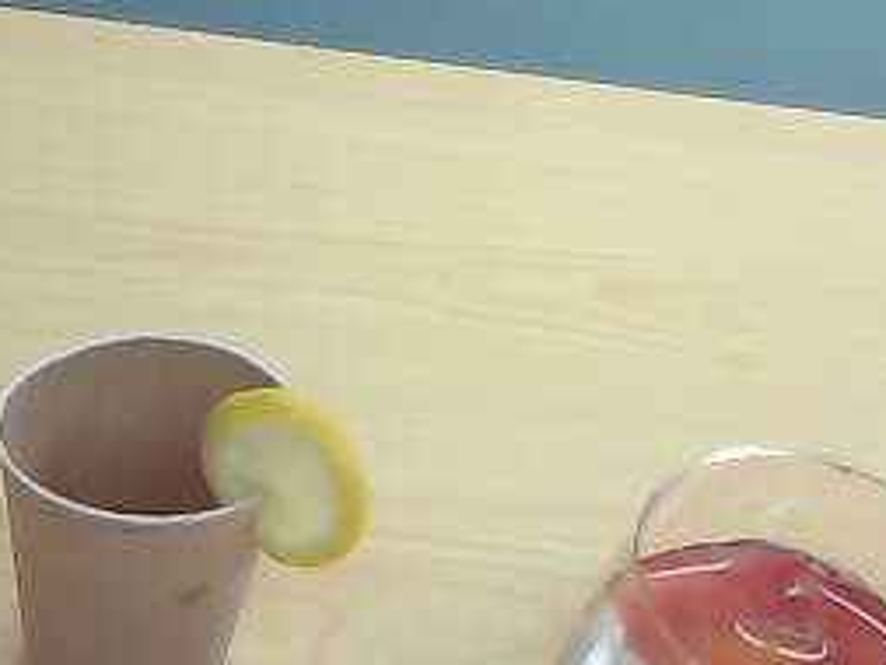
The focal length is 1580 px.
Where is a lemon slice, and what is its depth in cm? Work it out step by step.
Location: (274, 449)
Edge pixels: (227, 401), (351, 543)
Span in the image = √((351 − 227)² + (543 − 401)²) = 189 px
Real span ≈ 4.7 cm
Depth = focal length × real span ÷ span in the image = 1580 × 4.7 ÷ 189 = 39.3 cm
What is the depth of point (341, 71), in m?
0.790
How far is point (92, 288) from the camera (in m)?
0.603
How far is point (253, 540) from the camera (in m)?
0.410
